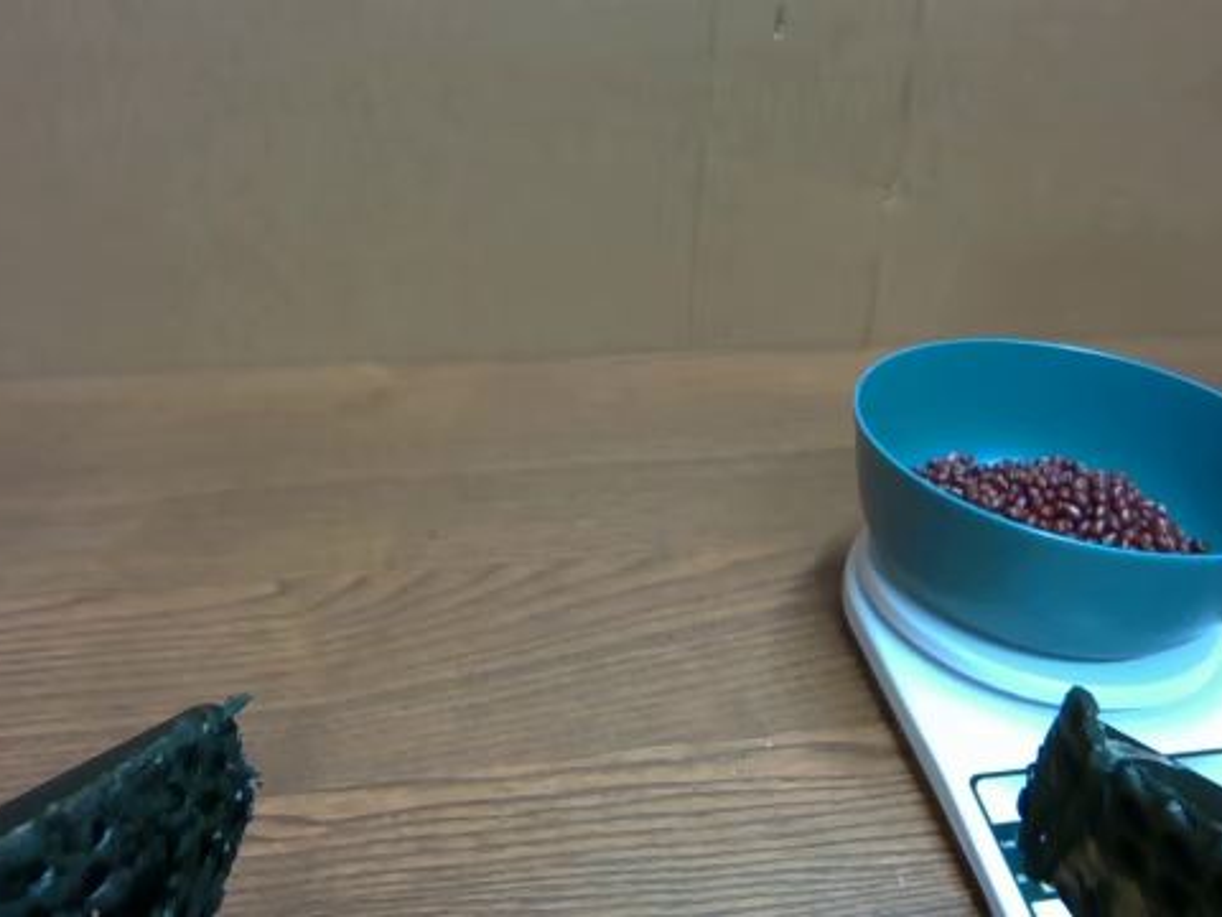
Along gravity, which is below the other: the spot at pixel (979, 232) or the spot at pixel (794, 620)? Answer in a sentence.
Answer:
The spot at pixel (794, 620) is lower.
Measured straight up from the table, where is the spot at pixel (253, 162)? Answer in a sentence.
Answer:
It's 13.5 centimeters up.
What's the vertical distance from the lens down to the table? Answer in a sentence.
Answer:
It's 24.4 centimeters up.
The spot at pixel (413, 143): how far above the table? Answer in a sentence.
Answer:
It's 14.7 centimeters up.
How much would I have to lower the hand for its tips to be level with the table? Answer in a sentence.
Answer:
I'd estimate 16.6 centimeters.
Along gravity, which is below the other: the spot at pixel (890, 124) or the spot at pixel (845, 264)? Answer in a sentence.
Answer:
The spot at pixel (845, 264) is lower.
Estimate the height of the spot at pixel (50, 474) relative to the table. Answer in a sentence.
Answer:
Its height is 0.0 centimeters.
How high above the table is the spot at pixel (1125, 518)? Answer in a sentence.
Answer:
Its height is 5.8 centimeters.
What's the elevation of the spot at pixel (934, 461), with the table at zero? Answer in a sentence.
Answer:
Its height is 5.1 centimeters.
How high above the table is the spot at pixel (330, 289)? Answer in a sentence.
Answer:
Its height is 5.1 centimeters.
